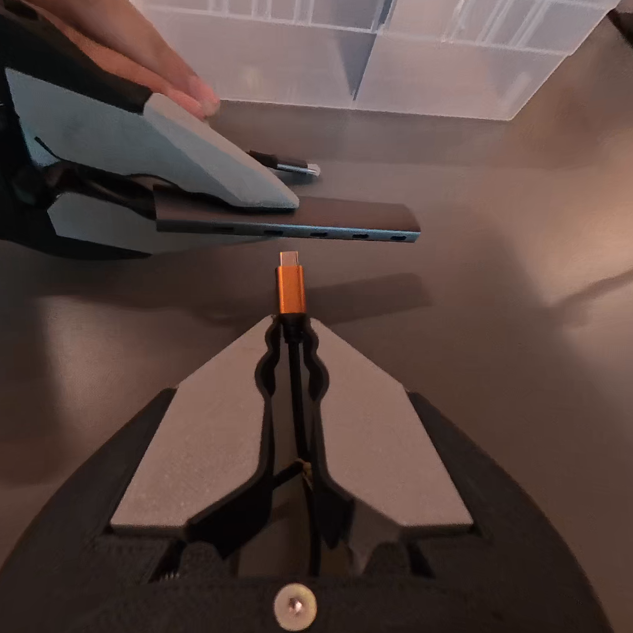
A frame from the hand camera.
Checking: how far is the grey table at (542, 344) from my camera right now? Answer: 225 mm
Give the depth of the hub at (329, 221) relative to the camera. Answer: 167 mm
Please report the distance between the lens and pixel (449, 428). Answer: 84 mm
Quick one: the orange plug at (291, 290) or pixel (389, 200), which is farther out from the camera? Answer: pixel (389, 200)
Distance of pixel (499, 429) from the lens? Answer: 194 mm
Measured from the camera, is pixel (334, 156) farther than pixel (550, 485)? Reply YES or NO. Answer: YES
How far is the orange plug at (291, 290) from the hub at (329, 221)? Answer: 37 mm
